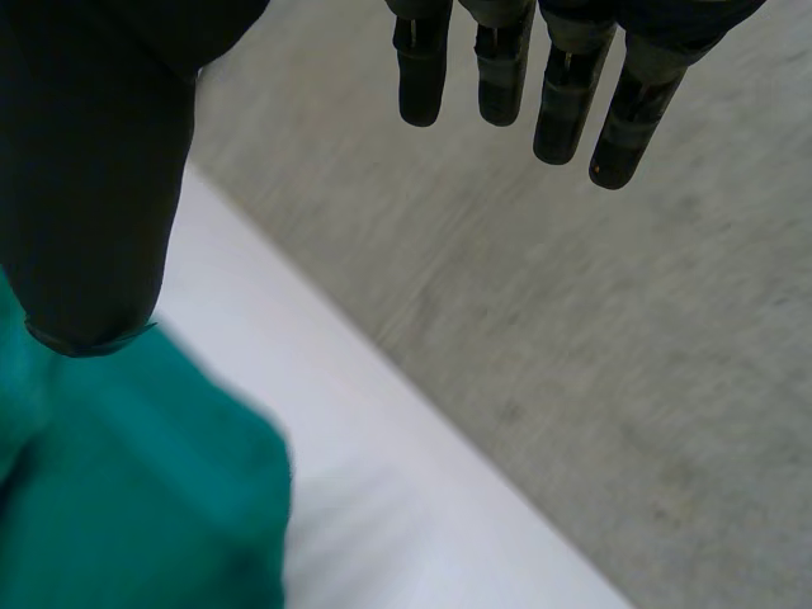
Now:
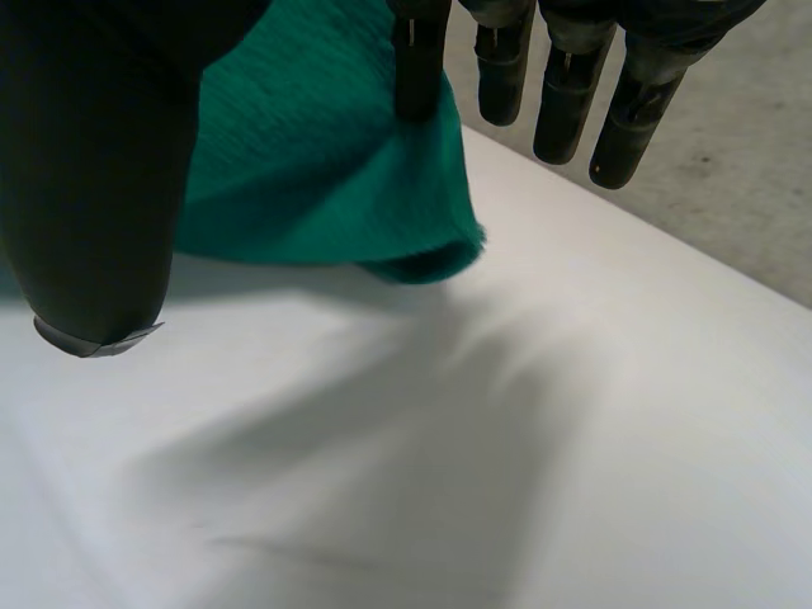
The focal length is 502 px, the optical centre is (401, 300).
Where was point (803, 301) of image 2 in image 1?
[562, 531]
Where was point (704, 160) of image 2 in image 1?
[513, 410]
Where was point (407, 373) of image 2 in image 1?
out of view
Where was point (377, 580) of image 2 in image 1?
out of view
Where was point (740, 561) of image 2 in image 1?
out of view
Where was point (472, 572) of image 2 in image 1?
out of view
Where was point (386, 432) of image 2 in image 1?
out of view
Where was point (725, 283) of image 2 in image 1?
[509, 514]
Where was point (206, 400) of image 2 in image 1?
out of view
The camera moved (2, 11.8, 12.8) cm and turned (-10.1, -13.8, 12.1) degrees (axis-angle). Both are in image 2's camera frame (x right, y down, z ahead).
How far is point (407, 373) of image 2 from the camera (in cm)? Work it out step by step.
Same point in image 1: out of view, so can't triangulate
Depth by eye: about 20.0 cm
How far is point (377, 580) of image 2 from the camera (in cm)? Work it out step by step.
Same point in image 1: out of view, so can't triangulate
Depth by eye: about 13.1 cm
